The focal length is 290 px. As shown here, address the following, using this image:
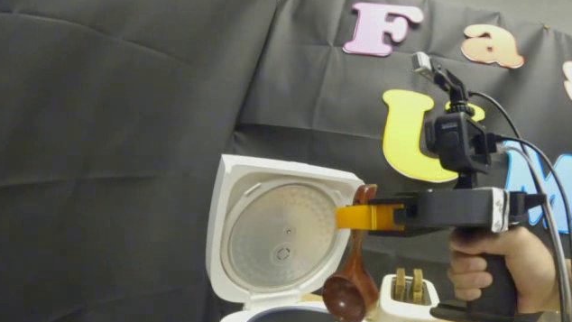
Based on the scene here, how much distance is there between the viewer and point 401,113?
900 millimetres

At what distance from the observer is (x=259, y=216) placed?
1.280ft

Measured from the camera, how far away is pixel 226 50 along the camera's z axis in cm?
94.3

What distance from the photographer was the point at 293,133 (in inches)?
39.23

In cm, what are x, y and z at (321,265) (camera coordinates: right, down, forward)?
(6.2, 21.3, 48.3)

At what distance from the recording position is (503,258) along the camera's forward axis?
0.564 feet

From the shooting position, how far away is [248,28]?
3.346 feet

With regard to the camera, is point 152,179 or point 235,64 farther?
point 235,64

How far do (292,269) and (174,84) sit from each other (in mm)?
675

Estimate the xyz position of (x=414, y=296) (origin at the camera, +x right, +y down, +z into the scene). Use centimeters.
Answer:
(26.6, 31.7, 49.4)

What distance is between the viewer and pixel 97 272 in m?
0.588

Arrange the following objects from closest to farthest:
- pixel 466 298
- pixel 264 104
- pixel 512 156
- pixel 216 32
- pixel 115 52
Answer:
pixel 466 298 < pixel 115 52 < pixel 512 156 < pixel 216 32 < pixel 264 104

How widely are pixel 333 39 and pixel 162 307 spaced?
4.084 feet

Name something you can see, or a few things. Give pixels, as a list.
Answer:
- wooden spoon (352, 287)

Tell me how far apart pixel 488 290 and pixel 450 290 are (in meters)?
0.769

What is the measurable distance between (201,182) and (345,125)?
0.522 metres

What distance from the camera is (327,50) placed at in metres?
1.040
